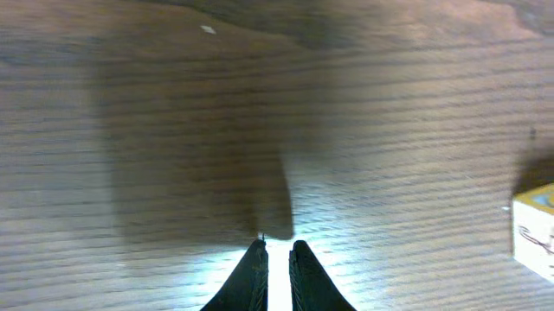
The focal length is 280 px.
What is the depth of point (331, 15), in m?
0.09
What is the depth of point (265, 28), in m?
0.09
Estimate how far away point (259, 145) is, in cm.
9.4
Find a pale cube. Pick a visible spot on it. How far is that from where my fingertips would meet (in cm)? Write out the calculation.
Where the fingertips would meet: at (276, 255), depth ≈ 9.5 cm
Pale cube: at (536, 232), depth ≈ 10.7 cm
Ahead = object depth - fingertip depth = 10.7 - 9.5 = 1.2 cm
Right of the fingertips ≈ 10.0 cm
Down from the fingertips ≈ -0.4 cm
Straight-line distance = √(ahead² + right² + down²) = √(1.2² + 10.0² + (-0.4)²) = 10.1 cm
